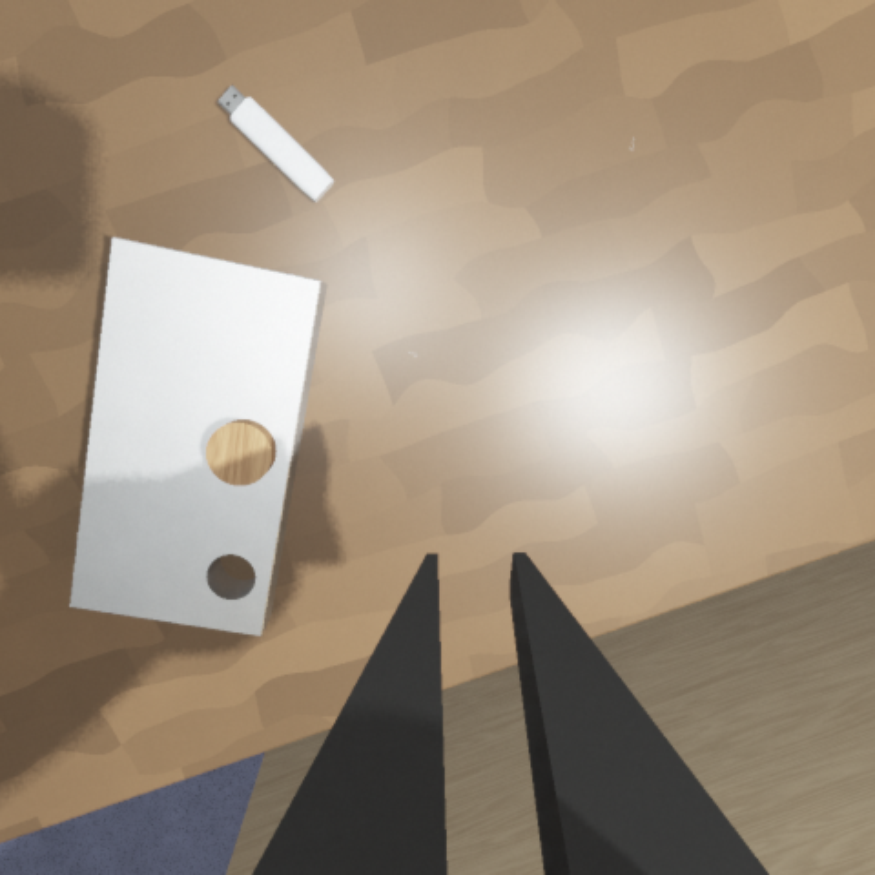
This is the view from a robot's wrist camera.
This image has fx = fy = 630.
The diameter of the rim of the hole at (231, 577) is 1.8cm.
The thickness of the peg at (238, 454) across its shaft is 2.2cm.
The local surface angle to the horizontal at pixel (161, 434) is 0°.
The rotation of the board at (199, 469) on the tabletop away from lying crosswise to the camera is 79°.
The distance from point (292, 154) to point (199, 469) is 11.6cm.
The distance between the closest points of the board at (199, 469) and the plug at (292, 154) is 2.7cm.
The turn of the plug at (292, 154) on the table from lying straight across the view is 44°.
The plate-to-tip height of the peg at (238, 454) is 0.9cm.
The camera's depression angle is 79°.
